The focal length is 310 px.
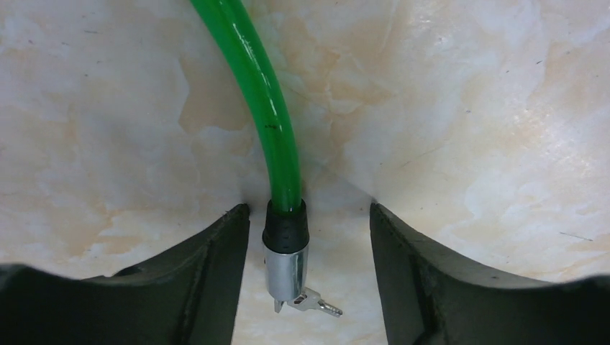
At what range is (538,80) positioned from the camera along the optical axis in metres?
0.108

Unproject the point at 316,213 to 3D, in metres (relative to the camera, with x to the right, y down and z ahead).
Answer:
(0.003, 0.020, 0.153)

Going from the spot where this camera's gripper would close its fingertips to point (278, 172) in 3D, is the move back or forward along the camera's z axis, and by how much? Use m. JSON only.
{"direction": "back", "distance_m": 0.028}

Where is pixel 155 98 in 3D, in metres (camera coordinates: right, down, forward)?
(-0.058, -0.028, 0.117)

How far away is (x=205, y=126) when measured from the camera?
0.406ft

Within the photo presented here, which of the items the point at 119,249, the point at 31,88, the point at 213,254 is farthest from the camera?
the point at 119,249

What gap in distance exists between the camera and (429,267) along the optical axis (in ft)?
0.266

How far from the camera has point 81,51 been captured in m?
0.106

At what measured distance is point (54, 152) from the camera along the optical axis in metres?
0.134

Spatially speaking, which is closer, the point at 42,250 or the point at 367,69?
the point at 367,69

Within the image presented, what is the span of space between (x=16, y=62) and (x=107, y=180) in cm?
5.6

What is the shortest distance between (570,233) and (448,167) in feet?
0.277

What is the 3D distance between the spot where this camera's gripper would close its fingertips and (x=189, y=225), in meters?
0.064

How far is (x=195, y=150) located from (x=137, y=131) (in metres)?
0.024

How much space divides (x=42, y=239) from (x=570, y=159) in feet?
0.873

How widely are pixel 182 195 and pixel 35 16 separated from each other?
8.3 centimetres

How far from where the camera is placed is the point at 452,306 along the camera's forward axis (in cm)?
6.5

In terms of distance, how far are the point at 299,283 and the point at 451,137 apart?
10.0 cm

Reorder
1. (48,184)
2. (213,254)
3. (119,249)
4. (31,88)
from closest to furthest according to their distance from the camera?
(213,254), (31,88), (48,184), (119,249)

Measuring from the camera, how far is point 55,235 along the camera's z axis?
169 millimetres

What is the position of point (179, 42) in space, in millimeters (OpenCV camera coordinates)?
(-44, -44, 104)

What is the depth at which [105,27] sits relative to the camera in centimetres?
10.1

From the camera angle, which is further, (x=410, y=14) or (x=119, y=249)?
(x=119, y=249)

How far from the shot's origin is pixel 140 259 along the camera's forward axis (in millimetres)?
181

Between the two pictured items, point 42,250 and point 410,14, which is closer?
point 410,14

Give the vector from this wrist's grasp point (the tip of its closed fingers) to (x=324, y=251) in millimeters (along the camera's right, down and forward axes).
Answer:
(8, 24, 22)

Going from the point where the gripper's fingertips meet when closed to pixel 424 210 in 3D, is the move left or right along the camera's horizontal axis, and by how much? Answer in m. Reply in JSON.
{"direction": "right", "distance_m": 0.055}
